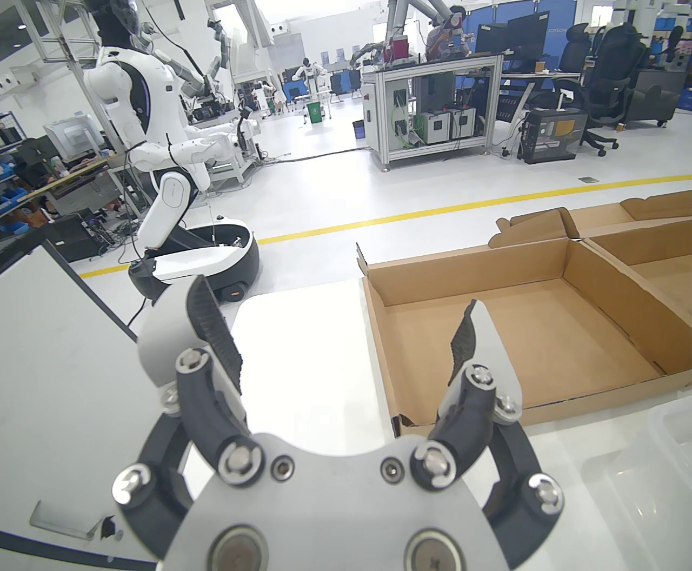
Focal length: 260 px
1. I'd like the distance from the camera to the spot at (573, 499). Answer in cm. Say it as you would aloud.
twenty centimetres
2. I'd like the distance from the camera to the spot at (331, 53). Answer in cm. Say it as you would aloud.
five hundred twenty-one centimetres
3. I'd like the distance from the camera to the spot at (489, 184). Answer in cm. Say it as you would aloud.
two hundred thirty centimetres
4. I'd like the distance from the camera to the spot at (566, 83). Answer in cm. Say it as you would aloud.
two hundred forty-five centimetres
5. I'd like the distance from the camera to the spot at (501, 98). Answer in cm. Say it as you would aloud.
two hundred sixty-nine centimetres
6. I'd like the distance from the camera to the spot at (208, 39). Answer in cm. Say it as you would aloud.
three hundred seventy-seven centimetres
